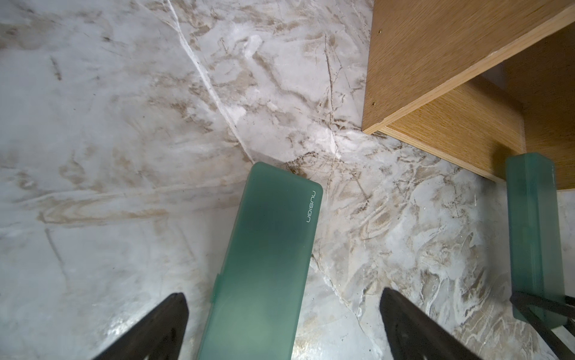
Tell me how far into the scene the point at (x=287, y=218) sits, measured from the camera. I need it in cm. It's 16.8 cm away.
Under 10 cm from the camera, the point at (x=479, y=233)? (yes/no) No
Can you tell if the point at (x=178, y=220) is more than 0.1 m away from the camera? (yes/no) Yes
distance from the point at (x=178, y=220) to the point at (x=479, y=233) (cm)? About 39.1 cm, straight-line.
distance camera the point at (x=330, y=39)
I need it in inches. Looks like 9.7 in.
